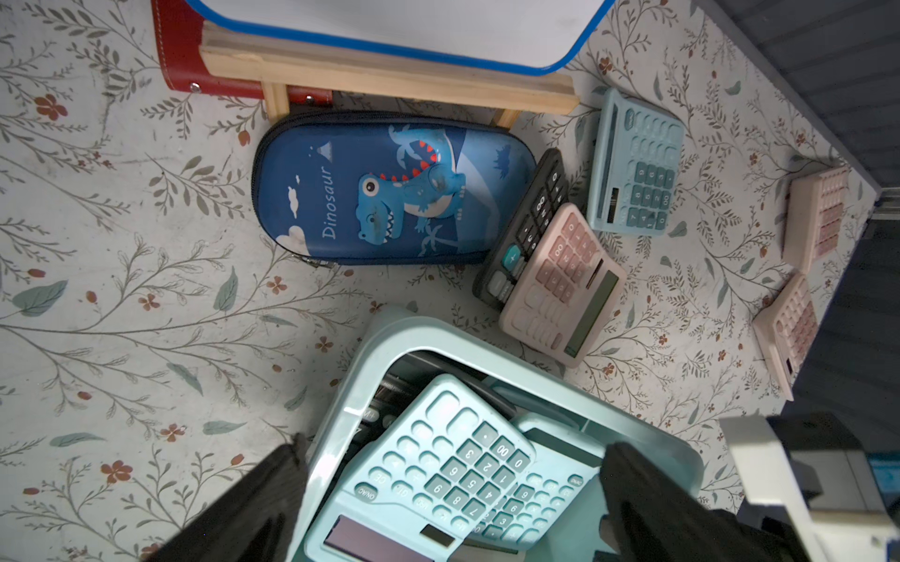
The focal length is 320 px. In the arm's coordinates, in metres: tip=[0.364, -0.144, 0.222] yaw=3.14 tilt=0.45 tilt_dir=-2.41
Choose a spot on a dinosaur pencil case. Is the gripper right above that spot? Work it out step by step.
Dinosaur pencil case: pixel (389, 189)
Where the gripper would land: (371, 300)
Offset right in the image ≈ 0.012 m
Offset up in the image ≈ 0.088 m
Image right, in the arm's axes = (cos(yaw), sin(yaw)) = (cos(3.14), sin(3.14)) = (-1.000, 0.002)
Image up, in the arm's axes = (-sin(yaw), cos(yaw)) = (-0.002, -1.000)
Move = offset right × image right + offset up × image up = 0.012 × (-1.000, 0.002) + 0.088 × (-0.002, -1.000) = (-0.012, -0.088) m
Goal = tip + move = (0.364, -0.144) + (-0.012, -0.088) = (0.352, -0.232) m
Distance to move = √((-0.012)² + (-0.088)²) = 0.089 m
Lined up (within 0.02 m)? 0.089 ≥ 0.02, so no
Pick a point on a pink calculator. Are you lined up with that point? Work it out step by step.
Pink calculator: pixel (564, 286)
Where the gripper would land: (371, 300)
Offset right in the image ≈ 0.175 m
Offset up in the image ≈ 0.008 m
Image right, in the arm's axes = (cos(yaw), sin(yaw)) = (cos(3.14), sin(3.14)) = (-1.000, 0.002)
Image up, in the arm's axes = (-sin(yaw), cos(yaw)) = (-0.002, -1.000)
Move = offset right × image right + offset up × image up = 0.175 × (-1.000, 0.002) + 0.008 × (-0.002, -1.000) = (-0.175, -0.008) m
Goal = tip + move = (0.364, -0.144) + (-0.175, -0.008) = (0.189, -0.152) m
Distance to move = √((-0.175)² + (-0.008)²) = 0.175 m
Lined up (within 0.02 m)? 0.175 ≥ 0.02, so no
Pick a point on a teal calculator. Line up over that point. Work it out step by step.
Teal calculator: pixel (632, 166)
Where the gripper would land: (371, 300)
Offset right in the image ≈ 0.264 m
Offset up in the image ≈ 0.117 m
Image right, in the arm's axes = (cos(yaw), sin(yaw)) = (cos(3.14), sin(3.14)) = (-1.000, 0.002)
Image up, in the arm's axes = (-sin(yaw), cos(yaw)) = (-0.002, -1.000)
Move = offset right × image right + offset up × image up = 0.264 × (-1.000, 0.002) + 0.117 × (-0.002, -1.000) = (-0.264, -0.116) m
Goal = tip + move = (0.364, -0.144) + (-0.264, -0.116) = (0.100, -0.260) m
Distance to move = √((-0.264)² + (-0.116)²) = 0.288 m
Lined up to begin with (within 0.02 m)? 0.288 ≥ 0.02, so no
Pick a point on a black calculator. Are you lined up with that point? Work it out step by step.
Black calculator: pixel (530, 228)
Where the gripper would land: (371, 300)
Offset right in the image ≈ 0.113 m
Offset up in the image ≈ 0.061 m
Image right, in the arm's axes = (cos(yaw), sin(yaw)) = (cos(3.14), sin(3.14)) = (-1.000, 0.002)
Image up, in the arm's axes = (-sin(yaw), cos(yaw)) = (-0.002, -1.000)
Move = offset right × image right + offset up × image up = 0.113 × (-1.000, 0.002) + 0.061 × (-0.002, -1.000) = (-0.113, -0.061) m
Goal = tip + move = (0.364, -0.144) + (-0.113, -0.061) = (0.251, -0.205) m
Distance to move = √((-0.113)² + (-0.061)²) = 0.128 m
Lined up (within 0.02 m)? 0.128 ≥ 0.02, so no
